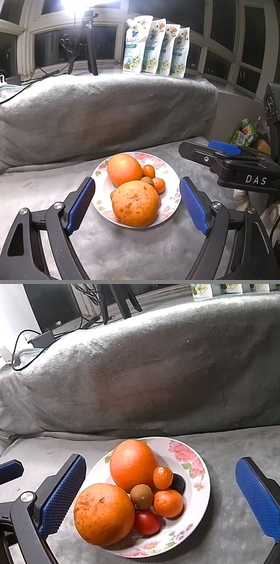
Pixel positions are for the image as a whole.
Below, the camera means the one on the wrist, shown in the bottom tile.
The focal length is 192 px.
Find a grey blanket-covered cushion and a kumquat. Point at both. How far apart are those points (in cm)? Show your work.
Grey blanket-covered cushion: pixel (174, 357), depth: about 24.3 cm
Kumquat: pixel (163, 477), depth: about 21.2 cm
Offset in the image plane: about 14.7 cm
Depth offset = 24.3 - 21.2 = 3.1 cm
Total distance = sqrt(offset in the image plane^2 + depth offset^2) = sqrt(14.7^2 + 3.1^2) = 15.0 cm
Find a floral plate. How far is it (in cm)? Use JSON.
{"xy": [195, 472], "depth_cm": 22.8}
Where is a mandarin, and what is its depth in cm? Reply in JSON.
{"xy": [168, 503], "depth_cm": 19.2}
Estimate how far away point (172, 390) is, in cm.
27.3
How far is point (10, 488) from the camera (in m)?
0.314
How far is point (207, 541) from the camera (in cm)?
16.9
